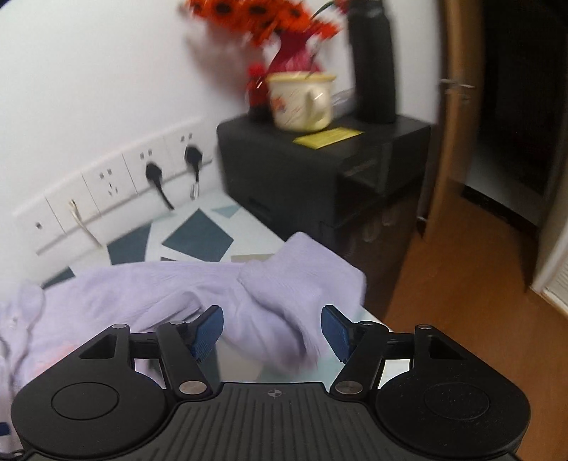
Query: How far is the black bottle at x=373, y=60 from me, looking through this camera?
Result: 330 mm
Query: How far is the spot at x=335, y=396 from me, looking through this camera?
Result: 55 mm
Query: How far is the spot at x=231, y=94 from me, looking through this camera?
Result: 472 mm
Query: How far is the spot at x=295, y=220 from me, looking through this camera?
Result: 388 mm
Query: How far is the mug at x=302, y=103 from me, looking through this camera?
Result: 334 mm
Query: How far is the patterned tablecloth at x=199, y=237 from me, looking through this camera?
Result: 417 mm
